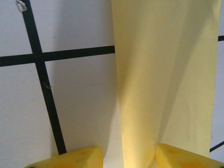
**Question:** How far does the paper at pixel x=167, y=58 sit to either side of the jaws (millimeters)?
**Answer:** right by 26 mm

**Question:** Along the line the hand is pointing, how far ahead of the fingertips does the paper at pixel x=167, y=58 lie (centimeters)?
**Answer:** ~3.0 cm

